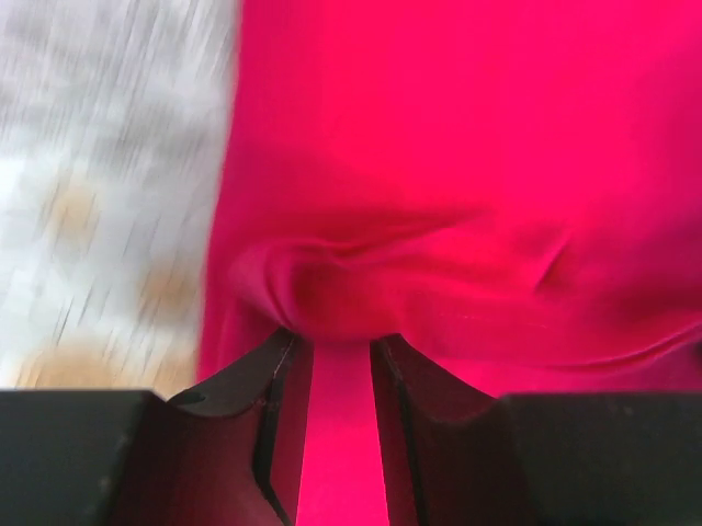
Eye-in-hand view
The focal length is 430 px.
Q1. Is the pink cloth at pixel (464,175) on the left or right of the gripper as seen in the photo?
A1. right

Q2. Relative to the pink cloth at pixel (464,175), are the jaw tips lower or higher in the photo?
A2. lower

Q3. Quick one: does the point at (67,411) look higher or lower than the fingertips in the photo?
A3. lower

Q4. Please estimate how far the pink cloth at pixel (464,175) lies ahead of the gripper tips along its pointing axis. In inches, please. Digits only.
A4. 1.1

